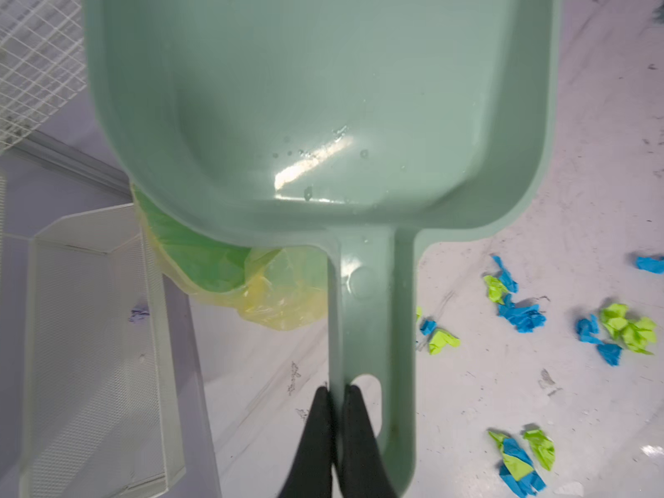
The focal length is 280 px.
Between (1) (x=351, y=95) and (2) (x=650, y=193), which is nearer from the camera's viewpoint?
(1) (x=351, y=95)

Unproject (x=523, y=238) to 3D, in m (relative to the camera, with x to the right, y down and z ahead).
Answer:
(0.271, -0.014, 0.388)

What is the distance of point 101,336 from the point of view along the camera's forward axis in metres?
0.410

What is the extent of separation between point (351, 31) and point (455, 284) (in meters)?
0.373

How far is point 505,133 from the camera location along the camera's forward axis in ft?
0.352

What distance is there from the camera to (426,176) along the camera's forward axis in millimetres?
113

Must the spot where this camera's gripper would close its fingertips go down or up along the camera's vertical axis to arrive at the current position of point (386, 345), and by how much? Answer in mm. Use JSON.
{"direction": "up", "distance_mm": 21}

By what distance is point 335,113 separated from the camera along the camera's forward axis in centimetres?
10.4

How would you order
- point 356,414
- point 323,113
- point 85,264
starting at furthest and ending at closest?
point 85,264 → point 323,113 → point 356,414

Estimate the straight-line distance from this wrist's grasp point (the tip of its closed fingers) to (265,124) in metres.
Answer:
0.095

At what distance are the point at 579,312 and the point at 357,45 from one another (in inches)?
16.58

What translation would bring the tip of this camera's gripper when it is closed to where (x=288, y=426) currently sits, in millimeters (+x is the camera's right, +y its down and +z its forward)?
(-70, 212, 352)

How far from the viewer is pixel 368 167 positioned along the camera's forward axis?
0.358 ft

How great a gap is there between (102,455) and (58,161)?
1.412 ft

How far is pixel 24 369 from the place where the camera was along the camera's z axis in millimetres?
331

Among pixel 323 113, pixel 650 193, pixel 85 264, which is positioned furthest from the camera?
pixel 85 264

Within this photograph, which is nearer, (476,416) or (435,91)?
(435,91)

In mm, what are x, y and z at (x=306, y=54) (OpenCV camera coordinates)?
(-9, -64, 98)

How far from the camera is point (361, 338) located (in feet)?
0.288

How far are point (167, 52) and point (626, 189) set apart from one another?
0.518 meters

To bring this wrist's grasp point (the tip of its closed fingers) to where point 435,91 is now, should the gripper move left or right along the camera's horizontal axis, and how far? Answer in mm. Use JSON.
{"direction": "right", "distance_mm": 39}

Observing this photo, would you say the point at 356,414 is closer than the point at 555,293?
Yes

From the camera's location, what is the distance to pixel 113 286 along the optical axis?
45.3cm

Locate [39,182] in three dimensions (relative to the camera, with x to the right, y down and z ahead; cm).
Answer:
(-45.7, -9.7, 44.9)

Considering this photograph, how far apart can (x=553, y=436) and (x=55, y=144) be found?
2.696ft

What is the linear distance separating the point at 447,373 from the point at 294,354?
0.235 m

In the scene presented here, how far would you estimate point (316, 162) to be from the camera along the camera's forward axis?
0.106 m
